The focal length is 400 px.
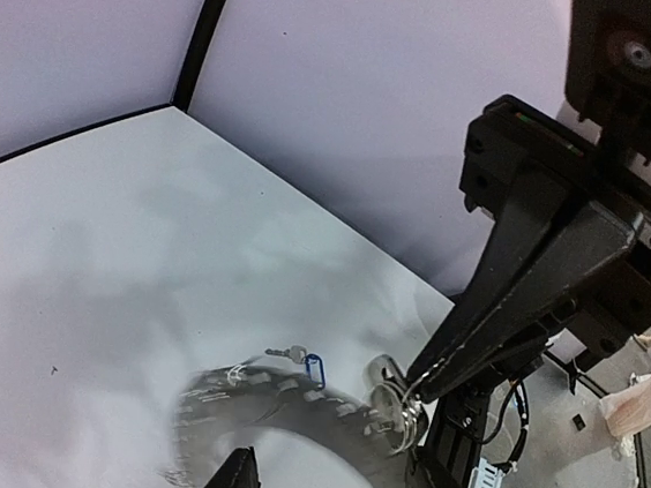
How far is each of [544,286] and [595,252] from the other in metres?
0.019

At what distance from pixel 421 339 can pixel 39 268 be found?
0.527 meters

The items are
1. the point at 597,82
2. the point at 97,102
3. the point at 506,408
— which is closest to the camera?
the point at 597,82

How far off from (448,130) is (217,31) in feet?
1.595

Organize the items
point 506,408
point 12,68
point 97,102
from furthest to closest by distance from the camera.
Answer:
point 97,102
point 506,408
point 12,68

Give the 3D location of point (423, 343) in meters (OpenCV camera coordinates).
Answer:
(0.146, 0.147, 0.568)

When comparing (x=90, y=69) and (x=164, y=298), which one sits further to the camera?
(x=90, y=69)

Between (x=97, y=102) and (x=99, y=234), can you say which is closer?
(x=99, y=234)

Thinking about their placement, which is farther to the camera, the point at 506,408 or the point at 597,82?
the point at 506,408

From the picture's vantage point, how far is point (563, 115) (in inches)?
4.92

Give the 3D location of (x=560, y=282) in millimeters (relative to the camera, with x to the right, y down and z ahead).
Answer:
(66, 10, 98)

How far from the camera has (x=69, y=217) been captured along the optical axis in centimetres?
44.6

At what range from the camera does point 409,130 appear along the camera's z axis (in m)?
0.646

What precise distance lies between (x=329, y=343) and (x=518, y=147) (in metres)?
0.409

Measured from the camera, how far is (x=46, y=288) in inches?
14.30

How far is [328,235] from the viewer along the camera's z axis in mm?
656

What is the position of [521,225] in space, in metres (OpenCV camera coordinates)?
(0.058, -0.006, 0.108)

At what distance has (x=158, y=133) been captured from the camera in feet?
2.182

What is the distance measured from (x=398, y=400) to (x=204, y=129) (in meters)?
0.735

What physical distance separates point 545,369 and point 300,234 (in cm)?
52.7

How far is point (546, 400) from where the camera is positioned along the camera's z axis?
590mm

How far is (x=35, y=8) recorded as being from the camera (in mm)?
367

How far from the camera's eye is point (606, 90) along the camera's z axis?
0.242ft
